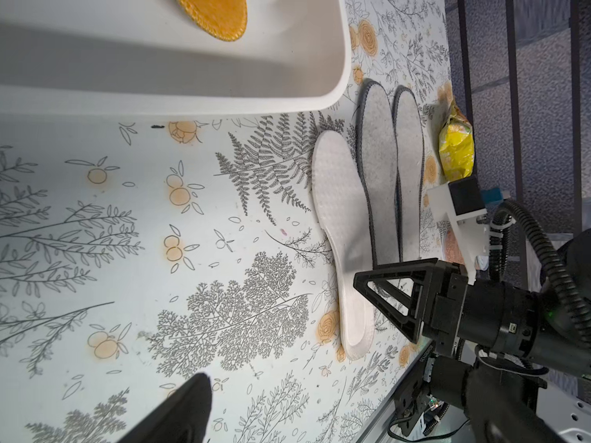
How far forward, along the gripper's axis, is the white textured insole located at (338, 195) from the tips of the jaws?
Looks like 8.3 in.
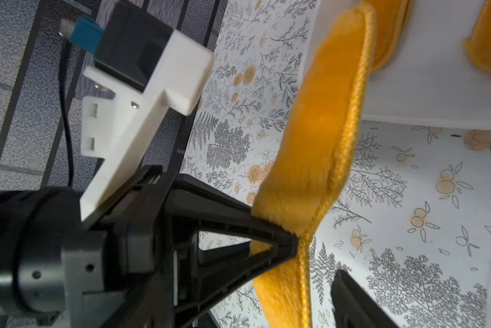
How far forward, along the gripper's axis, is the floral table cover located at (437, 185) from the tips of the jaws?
Looks like 4.3 in.
